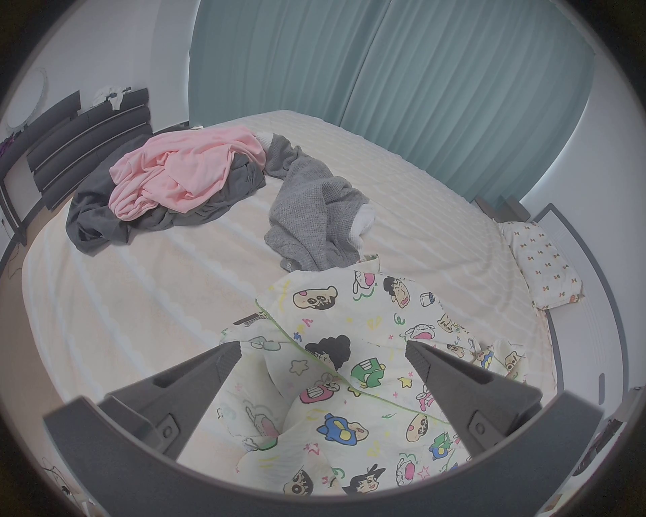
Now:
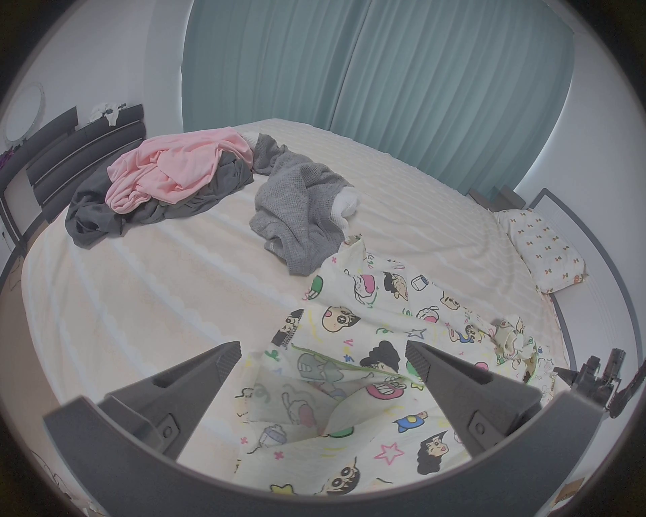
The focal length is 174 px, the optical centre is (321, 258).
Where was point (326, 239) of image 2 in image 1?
[341, 258]
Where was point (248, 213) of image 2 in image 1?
[262, 224]
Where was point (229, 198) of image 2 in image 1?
[241, 204]
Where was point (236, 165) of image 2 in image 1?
[248, 168]
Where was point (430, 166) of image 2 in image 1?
[439, 170]
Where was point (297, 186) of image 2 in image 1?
[318, 206]
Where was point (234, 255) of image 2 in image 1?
[249, 273]
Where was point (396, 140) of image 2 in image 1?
[407, 140]
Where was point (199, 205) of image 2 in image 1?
[210, 213]
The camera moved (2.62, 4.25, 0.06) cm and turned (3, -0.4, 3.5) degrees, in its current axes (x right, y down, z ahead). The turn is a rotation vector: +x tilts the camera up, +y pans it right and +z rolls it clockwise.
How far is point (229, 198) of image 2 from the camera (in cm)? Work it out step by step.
In image 1: (241, 204)
Lens distortion: too large to triangulate
Estimated depth ≈ 31.1 cm
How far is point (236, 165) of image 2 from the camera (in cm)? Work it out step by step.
In image 1: (248, 168)
Lens distortion: too large to triangulate
Estimated depth ≈ 31.1 cm
